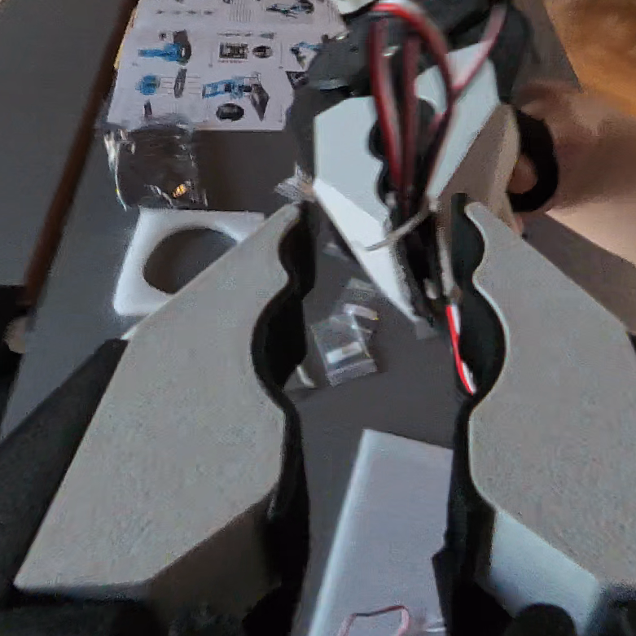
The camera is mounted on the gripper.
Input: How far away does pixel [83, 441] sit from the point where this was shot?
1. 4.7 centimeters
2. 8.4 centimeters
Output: 2
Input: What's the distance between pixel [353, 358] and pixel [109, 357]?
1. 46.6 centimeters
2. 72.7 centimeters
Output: 1
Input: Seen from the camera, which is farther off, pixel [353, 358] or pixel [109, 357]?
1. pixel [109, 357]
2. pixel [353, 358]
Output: 2
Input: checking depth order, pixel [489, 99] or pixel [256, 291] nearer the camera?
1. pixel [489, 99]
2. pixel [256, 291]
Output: 2
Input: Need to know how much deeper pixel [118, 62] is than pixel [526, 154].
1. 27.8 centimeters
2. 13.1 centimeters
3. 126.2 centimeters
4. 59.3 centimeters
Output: 4
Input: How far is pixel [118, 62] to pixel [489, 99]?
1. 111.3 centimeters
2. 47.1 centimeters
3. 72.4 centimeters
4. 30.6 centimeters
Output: 3
